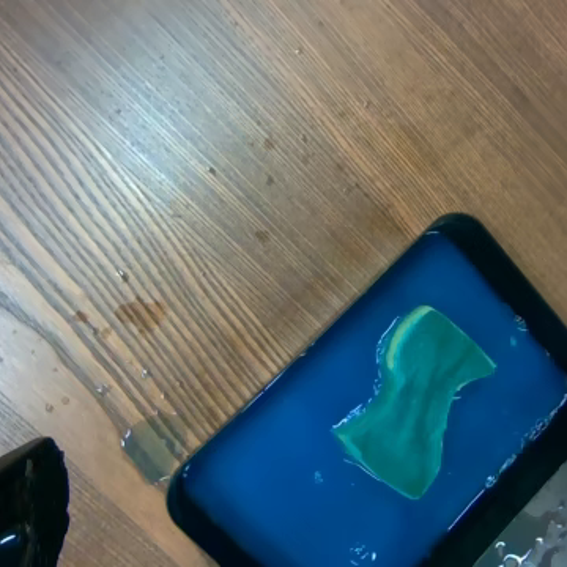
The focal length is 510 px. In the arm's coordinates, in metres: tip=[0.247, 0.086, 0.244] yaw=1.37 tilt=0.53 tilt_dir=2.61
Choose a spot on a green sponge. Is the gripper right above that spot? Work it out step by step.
Green sponge: at (418, 392)
Spot straight below the gripper: (248, 350)
Offset right in the image ≈ 0.113 m
Offset up in the image ≈ -0.027 m
Image right, in the arm's axes = (cos(yaw), sin(yaw)) = (cos(1.37), sin(1.37)) = (0.199, 0.980)
Image up, in the arm's axes = (-sin(yaw), cos(yaw)) = (-0.980, 0.199)
Move = offset right × image right + offset up × image up = 0.113 × (0.199, 0.980) + (-0.027) × (-0.980, 0.199) = (0.049, 0.105) m
Target = tip + move = (0.247, 0.086) + (0.049, 0.105) = (0.296, 0.191) m
Distance to move = √(0.049² + 0.105²) = 0.116 m
Lined up (within 0.02 m)? 0.116 ≥ 0.02, so no
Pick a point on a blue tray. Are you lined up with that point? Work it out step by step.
Blue tray: at (468, 232)
Spot straight below the gripper: (248, 350)
Offset right in the image ≈ 0.148 m
Offset up in the image ≈ 0.083 m
Image right, in the arm's axes = (cos(yaw), sin(yaw)) = (cos(1.37), sin(1.37)) = (0.199, 0.980)
Image up, in the arm's axes = (-sin(yaw), cos(yaw)) = (-0.980, 0.199)
Move = offset right × image right + offset up × image up = 0.148 × (0.199, 0.980) + 0.083 × (-0.980, 0.199) = (-0.052, 0.162) m
Target = tip + move = (0.247, 0.086) + (-0.052, 0.162) = (0.195, 0.248) m
Distance to move = √((-0.052)² + 0.162²) = 0.170 m
Lined up (within 0.02 m)? 0.170 ≥ 0.02, so no
